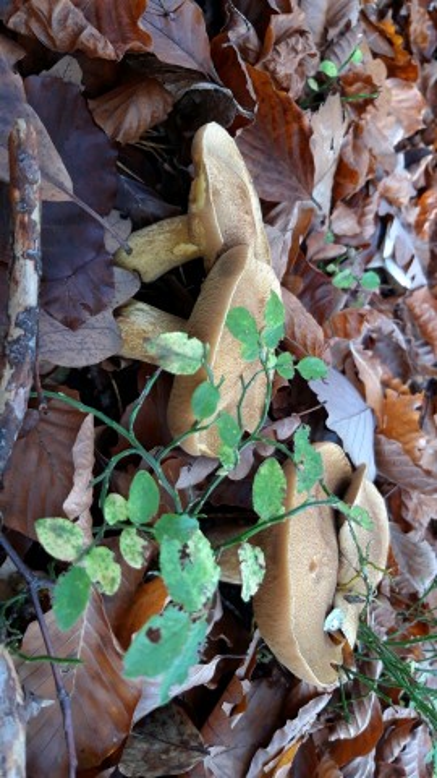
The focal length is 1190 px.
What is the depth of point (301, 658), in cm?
40.7
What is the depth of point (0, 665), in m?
0.338
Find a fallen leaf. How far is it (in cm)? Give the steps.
Pixel: (65, 219)
Edge pixels: (68, 86), (78, 326)
Apparent span = sqrt((78 - 68)^2 + (326 - 86)^2) = 240 px
Real span: about 8.0 cm
Depth = focal length * real span / apparent span = 1190 * 8.0 / 240 = 39.7 cm
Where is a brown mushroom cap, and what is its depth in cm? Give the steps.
Pixel: (303, 576)
Edge pixels: (296, 673), (316, 446)
Apparent span = sqrt((316 - 296)^2 + (673 - 446)^2) = 228 px
Real span: about 7.9 cm
Depth = focal length * real span / apparent span = 1190 * 7.9 / 228 = 41.2 cm
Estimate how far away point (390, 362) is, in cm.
57.4
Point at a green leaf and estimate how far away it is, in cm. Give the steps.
Pixel: (165, 649)
Edge pixels: (138, 676), (190, 618)
Apparent span = sqrt((190 - 138)^2 + (676 - 618)^2) = 78 px
Real span: about 2.0 cm
Depth = focal length * real span / apparent span = 1190 * 2.0 / 78 = 30.5 cm
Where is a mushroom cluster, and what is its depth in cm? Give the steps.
Pixel: (222, 287)
Edge pixels: (199, 453), (212, 122)
Apparent span = sqrt((212 - 199)^2 + (453 - 122)^2) = 331 px
Real span: about 11.2 cm
Depth = focal length * real span / apparent span = 1190 * 11.2 / 331 = 40.3 cm
